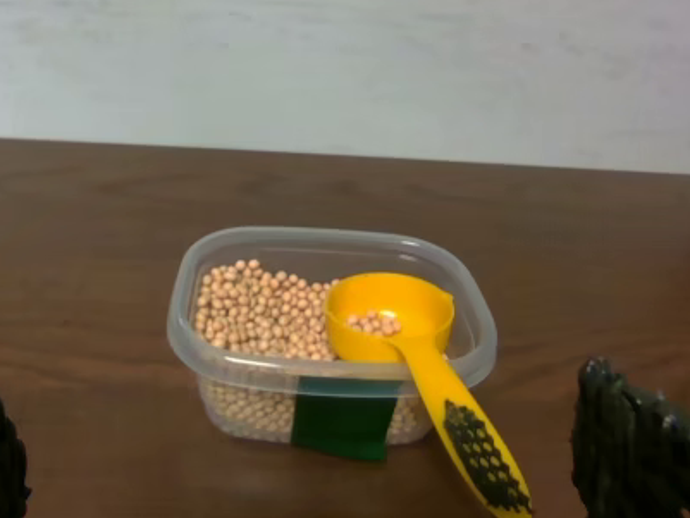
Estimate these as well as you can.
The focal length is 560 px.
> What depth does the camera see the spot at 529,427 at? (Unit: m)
I'd estimate 0.330 meters.
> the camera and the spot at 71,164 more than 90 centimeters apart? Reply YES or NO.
NO
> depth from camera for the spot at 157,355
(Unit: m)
Approximately 0.333 meters.
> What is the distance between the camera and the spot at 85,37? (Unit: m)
It's about 0.518 meters away.
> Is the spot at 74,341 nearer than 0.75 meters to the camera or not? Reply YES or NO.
YES
